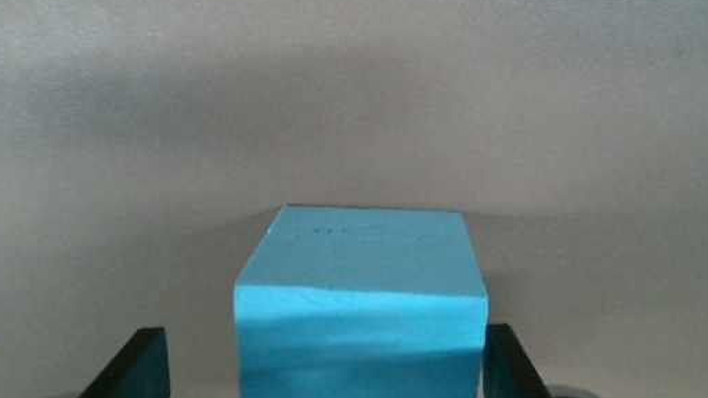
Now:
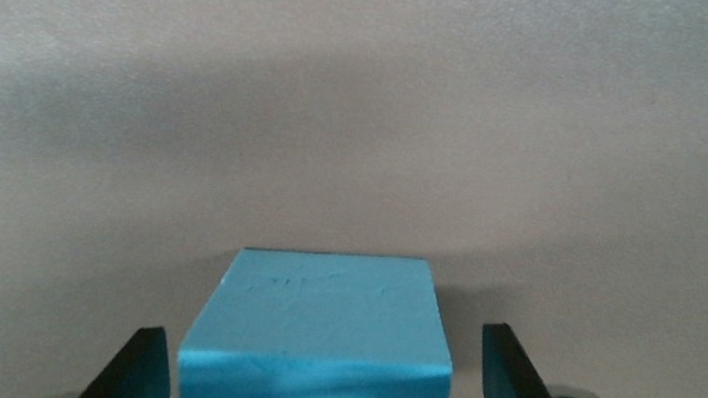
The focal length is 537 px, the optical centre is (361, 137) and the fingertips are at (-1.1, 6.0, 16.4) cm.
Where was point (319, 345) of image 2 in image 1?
[362, 282]
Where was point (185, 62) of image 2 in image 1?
[206, 55]
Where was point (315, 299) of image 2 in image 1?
[357, 245]
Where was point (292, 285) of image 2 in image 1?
[334, 234]
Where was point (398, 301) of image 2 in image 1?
[435, 246]
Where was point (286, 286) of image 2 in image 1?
[329, 235]
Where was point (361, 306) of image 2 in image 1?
[400, 250]
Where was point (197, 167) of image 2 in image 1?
[229, 145]
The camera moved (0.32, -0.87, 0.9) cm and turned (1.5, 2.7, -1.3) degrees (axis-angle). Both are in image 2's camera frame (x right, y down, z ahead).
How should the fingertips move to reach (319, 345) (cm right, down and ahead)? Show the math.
Same point in image 1: (362, 282)
Lens distortion: small
With the camera's turn undone = (362, 282) rotated by (-1.5, -2.7, 1.3) degrees = (333, 297)
Parallax in y = 297 - 345 = -48 px
Pixels from centre = 297 - 137 = 160 px
Depth = (focal length * move down - pixels from centre * move ahead) / parallax = (537 * (-0.87) - 160 * 0.9) / (-48) = (-467.19 - 144) / (-48) = -611.19 / (-48) = 12.7 cm
Right of the camera = (x - centre x) * depth / focal length = (319 - 361) * 12.7 / 537 = -1.0 cm
Down from the camera = (y - centre y) * depth / focal length = (345 - 137) * 12.7 / 537 = 4.9 cm
From the fingertips = (right, down, depth) - fingertips = (-1.0, 4.9, 12.7) - (-1.1, 6.0, 16.4) = (0.1, -1.1, -3.7) cm
Is that point where the fingertips would close? maybe
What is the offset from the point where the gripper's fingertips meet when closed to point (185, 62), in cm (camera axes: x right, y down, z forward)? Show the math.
Same point in image 1: (206, 55)
Lens distortion: small
With the camera's turn undone = (206, 55) rotated by (-1.5, -2.7, 1.3) degrees = (181, 64)
Parallax in x = 181 - 185 = -4 px, too small to triangulate
Estimated depth ~ 16.1 cm
Right of the camera = (x - centre x) * depth / focal length = (185 - 361) * 16.1 / 537 = -5.3 cm
Down from the camera = (y - centre y) * depth / focal length = (62 - 137) * 16.1 / 537 = -2.2 cm
From the fingertips = (right, down, depth) - fingertips = (-5.3, -2.2, 16.1) - (-1.1, 6.0, 16.4) = (-4.2, -8.2, -0.3) cm
Is that point where the fingertips would close? no
